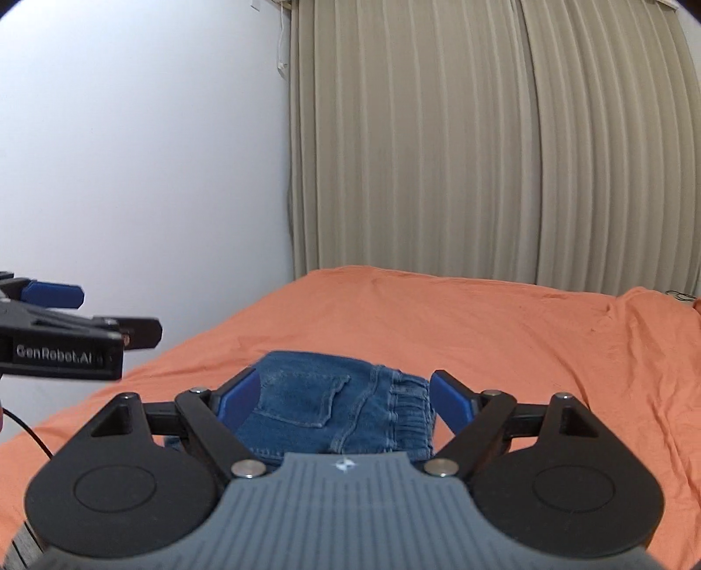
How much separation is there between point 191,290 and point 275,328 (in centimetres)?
65.1

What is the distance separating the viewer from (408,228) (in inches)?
60.89

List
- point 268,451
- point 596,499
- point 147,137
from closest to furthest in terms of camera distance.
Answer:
point 596,499
point 268,451
point 147,137

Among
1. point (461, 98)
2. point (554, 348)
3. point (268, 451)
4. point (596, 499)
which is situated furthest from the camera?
point (461, 98)

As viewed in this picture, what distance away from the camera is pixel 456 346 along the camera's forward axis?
0.682 meters

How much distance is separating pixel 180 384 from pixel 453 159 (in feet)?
4.605

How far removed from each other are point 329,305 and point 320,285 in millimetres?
171

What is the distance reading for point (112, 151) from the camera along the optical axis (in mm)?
796

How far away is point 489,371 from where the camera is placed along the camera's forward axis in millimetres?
587

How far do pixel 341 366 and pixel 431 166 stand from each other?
47.68 inches

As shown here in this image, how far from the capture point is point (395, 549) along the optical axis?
0.038 m

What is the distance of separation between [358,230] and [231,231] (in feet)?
2.095

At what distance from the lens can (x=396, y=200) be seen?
1526 mm

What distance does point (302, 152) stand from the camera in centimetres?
166.4

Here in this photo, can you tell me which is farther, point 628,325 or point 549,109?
point 549,109

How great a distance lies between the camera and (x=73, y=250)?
2.415 ft

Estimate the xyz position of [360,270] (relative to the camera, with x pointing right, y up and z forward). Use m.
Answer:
(0.030, 0.104, 1.181)

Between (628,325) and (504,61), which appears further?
(504,61)

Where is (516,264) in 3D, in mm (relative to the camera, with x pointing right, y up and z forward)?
(764, 165, 1382)

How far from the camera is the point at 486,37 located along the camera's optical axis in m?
1.105

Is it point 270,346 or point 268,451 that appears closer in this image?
point 268,451

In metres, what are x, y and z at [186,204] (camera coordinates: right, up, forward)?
(-0.654, 0.373, 1.135)

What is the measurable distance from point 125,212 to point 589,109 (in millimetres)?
1938
